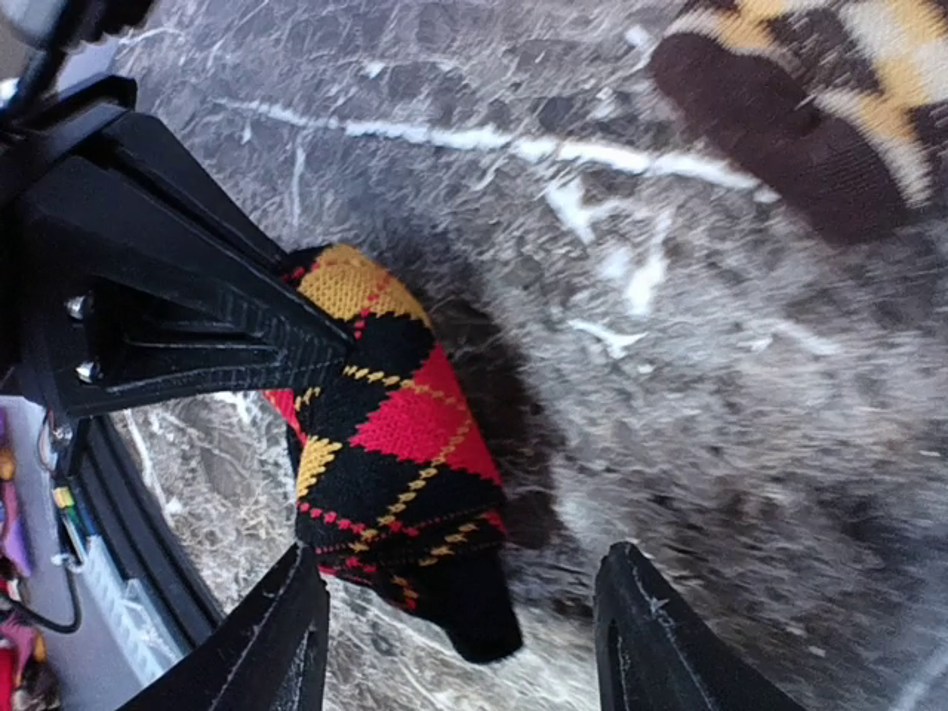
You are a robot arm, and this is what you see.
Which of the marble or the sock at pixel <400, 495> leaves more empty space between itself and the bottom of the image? the marble
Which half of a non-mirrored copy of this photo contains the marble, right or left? right
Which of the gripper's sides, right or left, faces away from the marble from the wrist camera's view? left
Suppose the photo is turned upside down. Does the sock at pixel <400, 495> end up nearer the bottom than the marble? no
